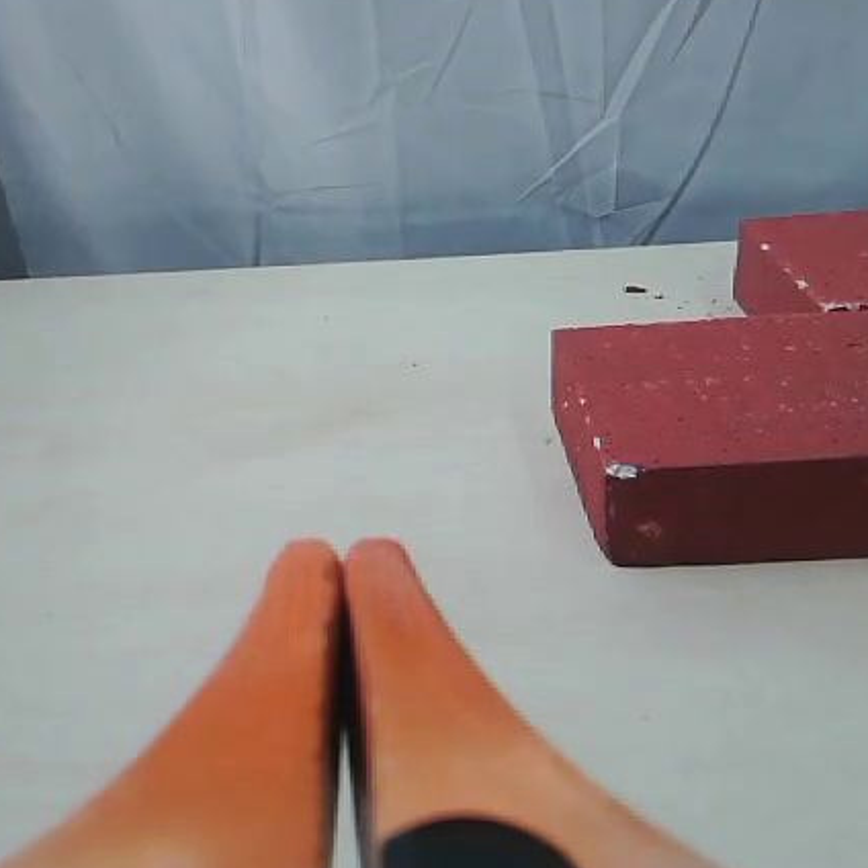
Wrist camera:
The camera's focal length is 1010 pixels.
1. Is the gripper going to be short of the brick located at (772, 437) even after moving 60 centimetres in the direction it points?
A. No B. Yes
A. No
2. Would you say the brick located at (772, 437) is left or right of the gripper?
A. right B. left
A. right
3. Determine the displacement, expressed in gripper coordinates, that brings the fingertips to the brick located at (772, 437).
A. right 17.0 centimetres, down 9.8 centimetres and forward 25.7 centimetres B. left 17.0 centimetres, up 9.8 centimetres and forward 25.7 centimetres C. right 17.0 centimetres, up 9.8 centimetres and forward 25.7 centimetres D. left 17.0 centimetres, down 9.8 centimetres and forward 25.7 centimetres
A. right 17.0 centimetres, down 9.8 centimetres and forward 25.7 centimetres
